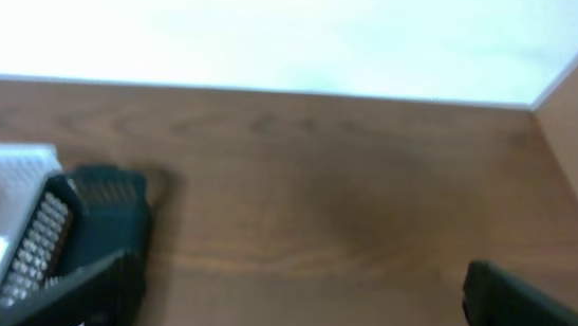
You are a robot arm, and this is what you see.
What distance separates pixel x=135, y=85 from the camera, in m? Approximately 0.659 meters.
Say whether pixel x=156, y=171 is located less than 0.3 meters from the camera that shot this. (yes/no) No.
